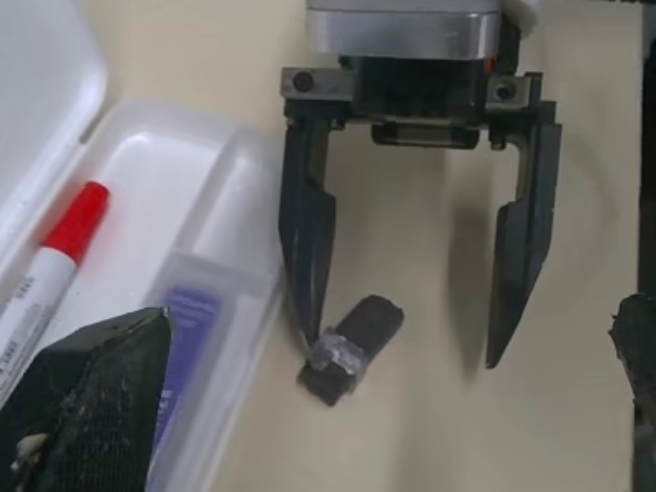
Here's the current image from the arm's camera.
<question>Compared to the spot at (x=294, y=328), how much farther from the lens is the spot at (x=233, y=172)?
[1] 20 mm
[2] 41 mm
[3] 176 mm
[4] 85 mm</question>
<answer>[2]</answer>
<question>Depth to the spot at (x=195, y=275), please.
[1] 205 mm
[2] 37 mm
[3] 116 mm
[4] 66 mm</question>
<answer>[1]</answer>
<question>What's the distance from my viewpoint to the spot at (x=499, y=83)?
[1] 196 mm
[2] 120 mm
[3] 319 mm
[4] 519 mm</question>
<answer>[1]</answer>
